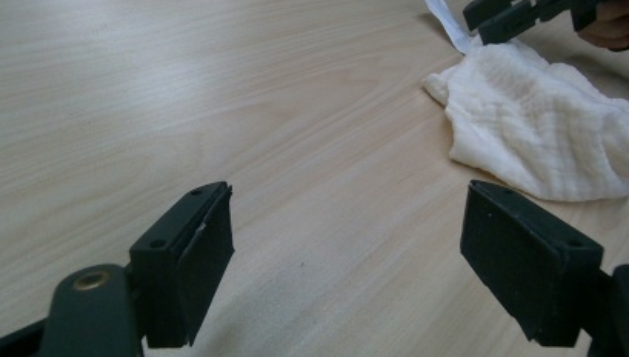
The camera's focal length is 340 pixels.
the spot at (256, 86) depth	0.220 meters.
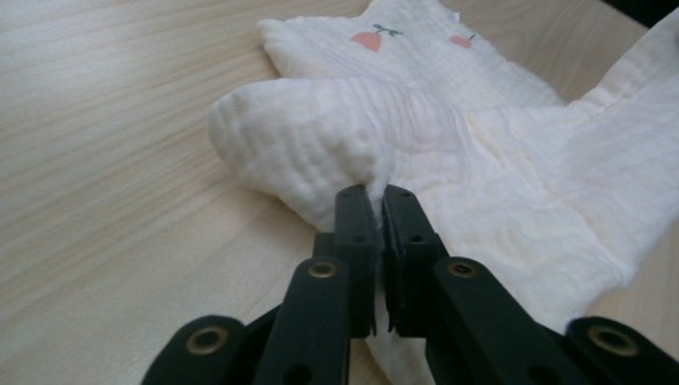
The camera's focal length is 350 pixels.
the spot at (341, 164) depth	0.099 meters.
